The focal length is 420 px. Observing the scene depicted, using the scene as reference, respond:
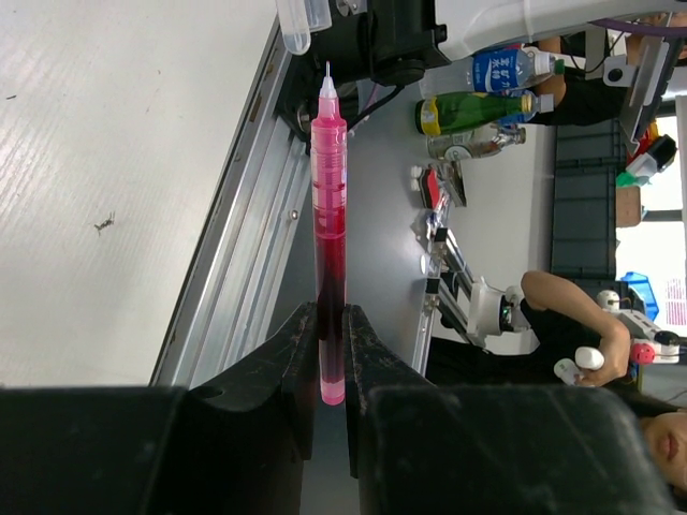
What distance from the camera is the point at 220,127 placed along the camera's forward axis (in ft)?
1.120

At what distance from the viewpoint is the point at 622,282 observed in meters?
2.103

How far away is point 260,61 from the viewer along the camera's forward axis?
1.253ft

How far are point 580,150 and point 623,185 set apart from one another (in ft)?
0.983

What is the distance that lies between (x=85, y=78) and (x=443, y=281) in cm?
71.3

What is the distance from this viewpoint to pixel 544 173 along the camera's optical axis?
242.5 cm

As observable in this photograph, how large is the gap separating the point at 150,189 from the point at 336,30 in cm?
25.2

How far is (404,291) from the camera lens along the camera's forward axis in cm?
71.1

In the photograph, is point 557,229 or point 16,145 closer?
point 16,145

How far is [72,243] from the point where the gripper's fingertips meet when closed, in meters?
0.182

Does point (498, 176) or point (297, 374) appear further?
point (498, 176)

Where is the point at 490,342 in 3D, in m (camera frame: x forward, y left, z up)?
(1.141, -0.390, -0.216)

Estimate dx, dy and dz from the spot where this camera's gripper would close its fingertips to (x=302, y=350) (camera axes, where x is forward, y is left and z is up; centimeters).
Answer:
(-5.2, 0.4, -0.4)

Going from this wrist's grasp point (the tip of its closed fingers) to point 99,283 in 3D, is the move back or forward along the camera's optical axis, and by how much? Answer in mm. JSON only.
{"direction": "forward", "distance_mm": 108}

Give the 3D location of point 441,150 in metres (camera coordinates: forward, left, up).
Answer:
(0.780, -0.177, 0.210)

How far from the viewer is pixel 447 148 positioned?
77.2 cm

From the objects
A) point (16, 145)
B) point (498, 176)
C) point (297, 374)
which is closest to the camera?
point (297, 374)

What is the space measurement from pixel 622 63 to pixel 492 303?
54.9 centimetres

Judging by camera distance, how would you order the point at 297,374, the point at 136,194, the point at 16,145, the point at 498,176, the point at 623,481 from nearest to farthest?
the point at 623,481 → the point at 297,374 → the point at 16,145 → the point at 136,194 → the point at 498,176

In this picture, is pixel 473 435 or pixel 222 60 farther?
pixel 222 60

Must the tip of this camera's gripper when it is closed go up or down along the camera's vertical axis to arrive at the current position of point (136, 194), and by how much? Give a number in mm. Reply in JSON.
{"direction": "up", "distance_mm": 62}

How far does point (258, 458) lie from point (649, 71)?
2.537 ft

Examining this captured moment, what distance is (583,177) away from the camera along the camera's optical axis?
232.7cm

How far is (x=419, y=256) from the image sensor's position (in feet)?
2.533

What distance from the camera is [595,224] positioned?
222.9cm

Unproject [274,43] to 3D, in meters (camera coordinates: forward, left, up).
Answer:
(0.398, 0.069, 0.210)

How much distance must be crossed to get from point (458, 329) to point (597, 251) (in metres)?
1.575
